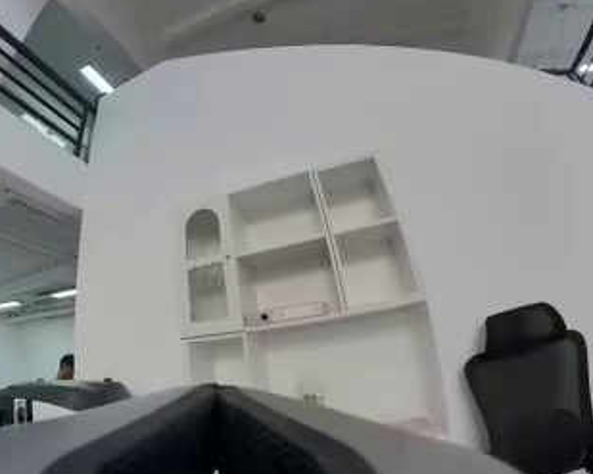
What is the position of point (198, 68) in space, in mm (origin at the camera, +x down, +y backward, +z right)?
(-1476, -2206, -780)

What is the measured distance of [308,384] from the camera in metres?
1.124

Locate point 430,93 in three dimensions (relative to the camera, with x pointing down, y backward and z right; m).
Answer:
(-0.864, -1.683, 0.847)

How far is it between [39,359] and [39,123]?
15.181ft

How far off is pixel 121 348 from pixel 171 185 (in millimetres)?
1114

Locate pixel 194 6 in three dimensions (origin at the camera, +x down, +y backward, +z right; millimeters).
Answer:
(-4238, -4269, -1612)

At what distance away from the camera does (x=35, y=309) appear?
4.026 meters

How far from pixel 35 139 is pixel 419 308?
268.1cm

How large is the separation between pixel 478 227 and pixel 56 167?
282.4cm

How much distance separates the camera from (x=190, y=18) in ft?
14.559

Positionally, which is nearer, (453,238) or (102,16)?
(453,238)

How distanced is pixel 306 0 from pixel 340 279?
18.406 feet

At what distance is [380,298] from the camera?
135.2 centimetres

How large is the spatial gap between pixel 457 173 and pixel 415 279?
711 mm

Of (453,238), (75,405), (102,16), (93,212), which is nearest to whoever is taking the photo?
(75,405)

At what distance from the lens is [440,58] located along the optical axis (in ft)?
5.846

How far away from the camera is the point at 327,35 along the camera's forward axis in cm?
467.6

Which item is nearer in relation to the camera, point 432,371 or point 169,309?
point 432,371

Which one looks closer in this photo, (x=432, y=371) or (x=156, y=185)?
(x=432, y=371)

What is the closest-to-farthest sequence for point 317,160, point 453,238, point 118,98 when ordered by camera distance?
point 453,238
point 317,160
point 118,98

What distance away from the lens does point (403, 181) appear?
1509 millimetres

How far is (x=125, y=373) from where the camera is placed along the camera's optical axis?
1409mm

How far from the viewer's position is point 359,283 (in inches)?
54.77
